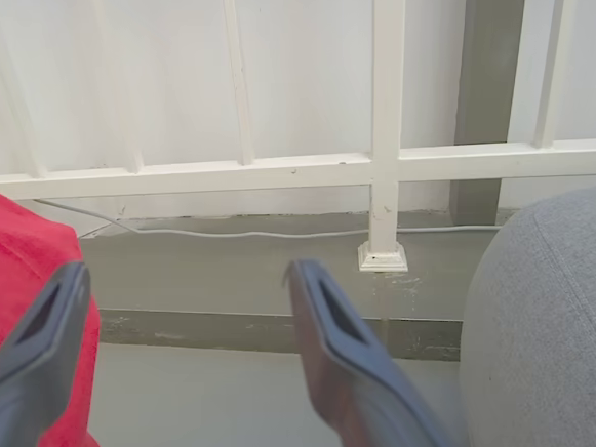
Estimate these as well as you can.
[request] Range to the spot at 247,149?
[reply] Its depth is about 798 mm.
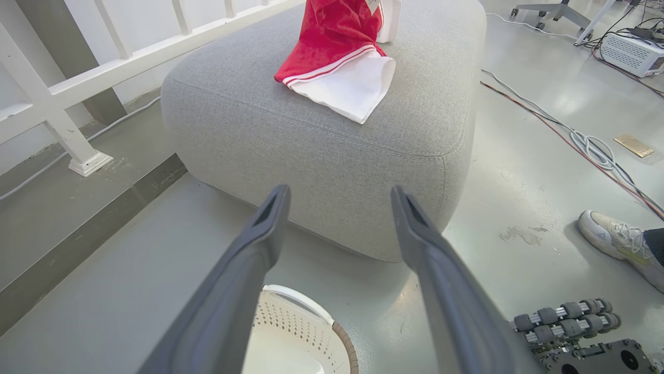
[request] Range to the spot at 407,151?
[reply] Its depth is about 325 mm.
